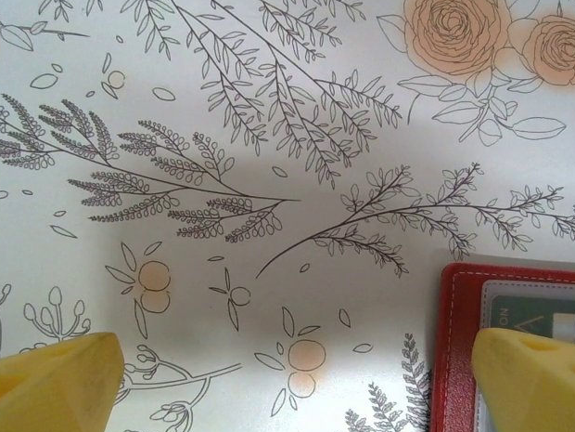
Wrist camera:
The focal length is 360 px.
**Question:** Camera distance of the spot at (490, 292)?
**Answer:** I'd estimate 12 cm.

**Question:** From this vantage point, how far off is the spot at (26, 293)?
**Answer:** I'd estimate 12 cm.

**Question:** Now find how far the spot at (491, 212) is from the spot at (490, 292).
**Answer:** It's about 3 cm.

